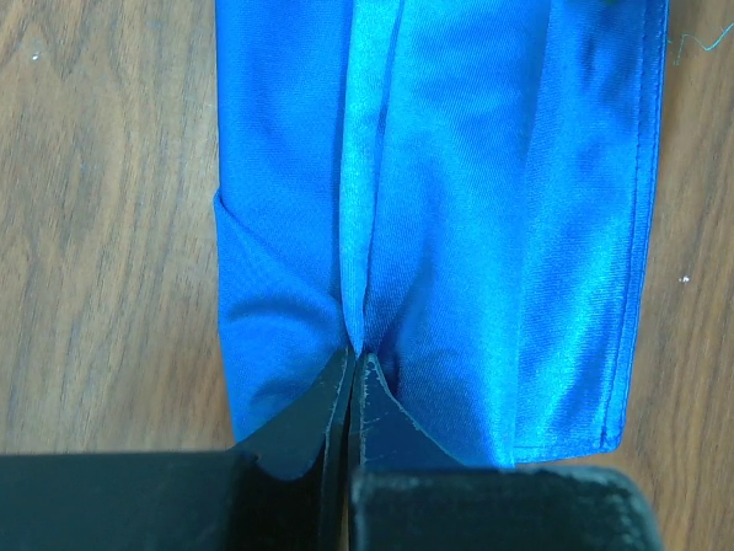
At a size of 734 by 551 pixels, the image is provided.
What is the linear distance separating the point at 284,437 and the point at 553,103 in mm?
134

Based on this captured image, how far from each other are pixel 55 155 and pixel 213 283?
0.059 meters

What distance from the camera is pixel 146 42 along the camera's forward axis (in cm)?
14.8

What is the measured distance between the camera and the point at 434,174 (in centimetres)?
14.2

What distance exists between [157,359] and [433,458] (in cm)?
10.6

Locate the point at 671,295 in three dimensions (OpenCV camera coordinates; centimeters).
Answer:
(11.1, 0.7, 16.9)

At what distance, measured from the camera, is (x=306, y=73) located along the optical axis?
145 millimetres

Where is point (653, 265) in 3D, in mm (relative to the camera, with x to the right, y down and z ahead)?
(103, -4, 168)

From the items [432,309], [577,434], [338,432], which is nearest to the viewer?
[338,432]

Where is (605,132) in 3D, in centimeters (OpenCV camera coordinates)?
(8.0, -4.8, 15.8)

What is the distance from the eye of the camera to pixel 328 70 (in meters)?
0.145

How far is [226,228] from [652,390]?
0.157 m

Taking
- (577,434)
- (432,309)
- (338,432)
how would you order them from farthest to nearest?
(577,434) → (432,309) → (338,432)

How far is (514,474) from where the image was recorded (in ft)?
0.107

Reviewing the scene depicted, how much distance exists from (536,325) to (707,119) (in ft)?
0.333

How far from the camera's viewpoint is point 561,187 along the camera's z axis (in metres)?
0.156

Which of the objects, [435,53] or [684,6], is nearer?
[435,53]

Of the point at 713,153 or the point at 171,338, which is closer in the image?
the point at 171,338

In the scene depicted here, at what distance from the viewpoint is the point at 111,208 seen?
0.147 metres

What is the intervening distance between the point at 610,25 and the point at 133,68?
154 millimetres

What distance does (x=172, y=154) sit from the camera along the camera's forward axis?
0.489 ft

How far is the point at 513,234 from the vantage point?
5.77 inches

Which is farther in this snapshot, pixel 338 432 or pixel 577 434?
pixel 577 434
